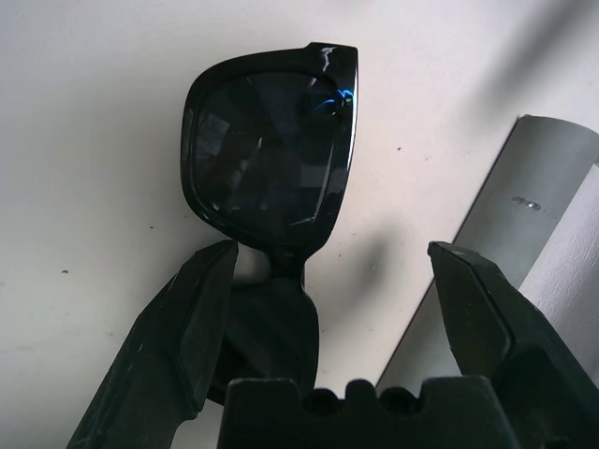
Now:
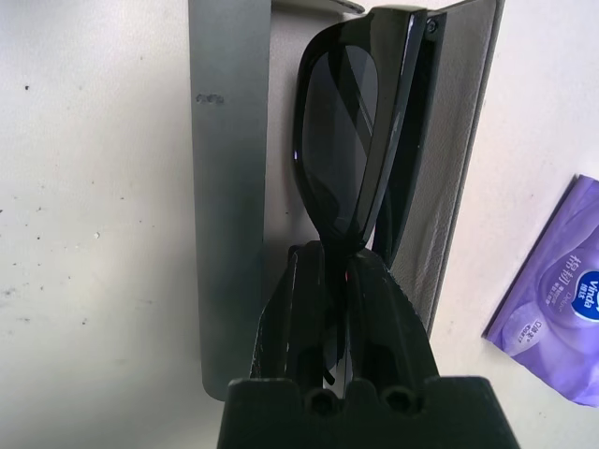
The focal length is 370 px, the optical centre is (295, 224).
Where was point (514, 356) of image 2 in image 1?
out of view
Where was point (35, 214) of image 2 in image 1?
[360, 234]
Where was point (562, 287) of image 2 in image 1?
out of view
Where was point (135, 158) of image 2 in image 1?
[439, 216]
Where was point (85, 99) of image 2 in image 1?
[439, 165]
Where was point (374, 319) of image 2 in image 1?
on the gripper
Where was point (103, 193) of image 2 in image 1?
[407, 234]
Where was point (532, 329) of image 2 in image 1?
out of view
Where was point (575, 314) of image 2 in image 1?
out of view
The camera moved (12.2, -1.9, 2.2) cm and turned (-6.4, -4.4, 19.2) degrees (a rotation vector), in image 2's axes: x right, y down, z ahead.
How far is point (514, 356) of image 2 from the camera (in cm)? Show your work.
In image 1: out of view, so can't triangulate
Depth: about 22.0 cm
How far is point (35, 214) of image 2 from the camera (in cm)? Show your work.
In image 1: (360, 234)
Lens distortion: small
Corrected for the turn = (360, 234) rotated by (6.4, 4.4, -19.2) degrees = (382, 166)
Disparity in x = 382 - 35 = 347 px
Pixels from centre = 382 - 295 = 87 px
Depth = (focal length * move right - pixels from centre * move ahead) / disparity = (370 * 12.2 - 87 * 2.2) / 347 = (4514 - 191.4) / 347 = 4322.6 / 347 = 12.5 cm
